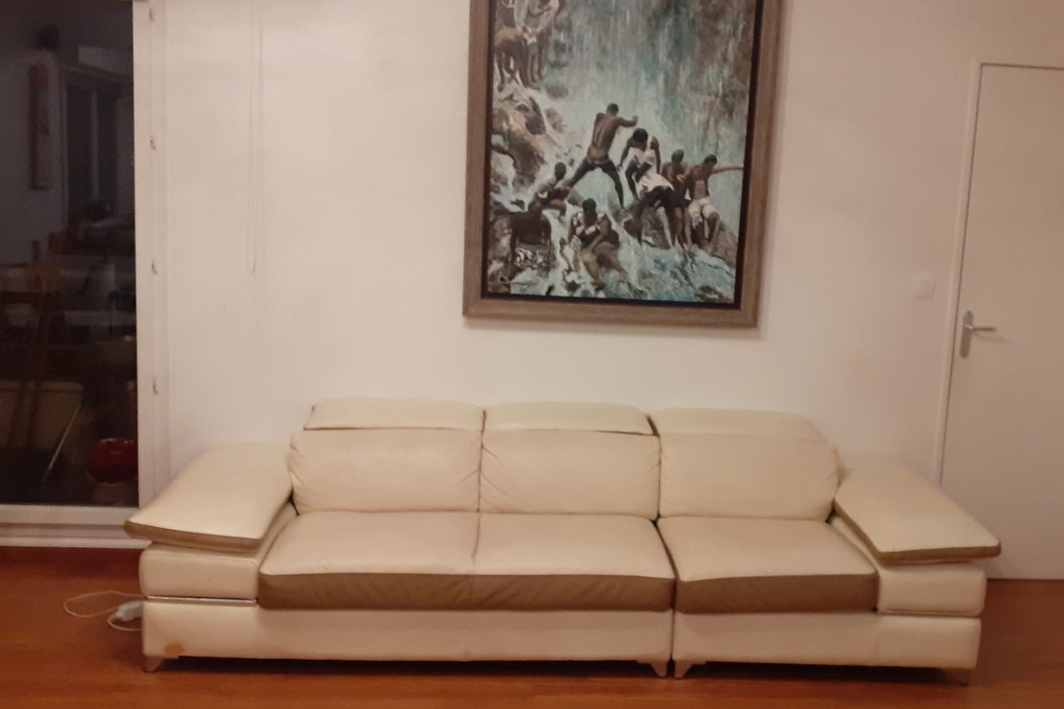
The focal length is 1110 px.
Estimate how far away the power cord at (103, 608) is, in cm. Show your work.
Opposite edges: (65, 600), (141, 621)
Real size ≈ 27.0 cm
Size in pixels = sqrt((141 - 65)^2 + (621 - 600)^2) = 79 px
Depth = focal length * real size / size in pixels = 1110 * 27.0 / 79 = 379.4 cm
